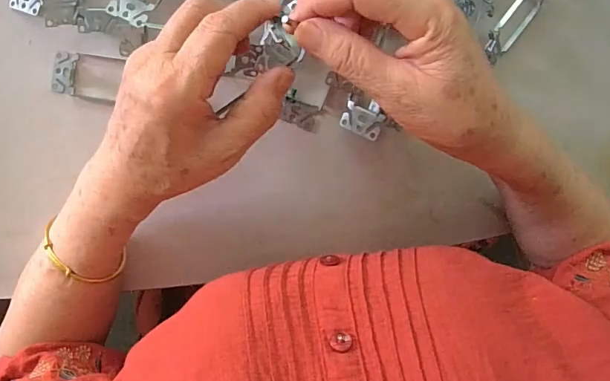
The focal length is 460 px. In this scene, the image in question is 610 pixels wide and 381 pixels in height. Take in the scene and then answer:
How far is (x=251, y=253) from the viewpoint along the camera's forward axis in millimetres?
372

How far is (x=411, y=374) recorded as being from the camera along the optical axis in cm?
22.9

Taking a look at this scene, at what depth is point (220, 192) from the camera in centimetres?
35.4

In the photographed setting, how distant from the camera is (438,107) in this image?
228 mm

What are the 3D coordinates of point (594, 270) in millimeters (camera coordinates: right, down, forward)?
(238, 62, 307)

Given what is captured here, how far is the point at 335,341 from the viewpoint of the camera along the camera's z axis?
247 millimetres

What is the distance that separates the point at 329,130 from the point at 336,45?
5.16 inches

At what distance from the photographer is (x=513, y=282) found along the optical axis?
265 mm

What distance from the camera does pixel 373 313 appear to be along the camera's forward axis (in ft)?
0.841

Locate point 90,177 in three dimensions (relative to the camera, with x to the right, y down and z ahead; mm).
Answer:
(-135, -8, 266)

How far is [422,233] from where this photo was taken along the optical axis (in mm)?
391

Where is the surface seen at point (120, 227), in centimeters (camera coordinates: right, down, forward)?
(-11.6, 2.4, 27.0)

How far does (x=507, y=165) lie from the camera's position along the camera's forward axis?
0.838ft

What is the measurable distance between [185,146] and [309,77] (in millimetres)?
139

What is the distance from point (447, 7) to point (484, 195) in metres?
0.219
